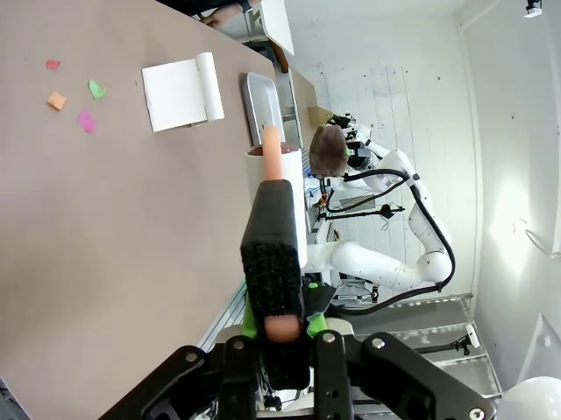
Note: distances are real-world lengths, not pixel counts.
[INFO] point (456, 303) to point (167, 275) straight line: 4.55 m
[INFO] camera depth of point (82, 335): 0.28 m
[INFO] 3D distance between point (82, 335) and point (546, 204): 2.97 m
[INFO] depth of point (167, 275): 0.45 m
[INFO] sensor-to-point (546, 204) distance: 2.01 m
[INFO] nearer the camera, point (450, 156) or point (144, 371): point (144, 371)
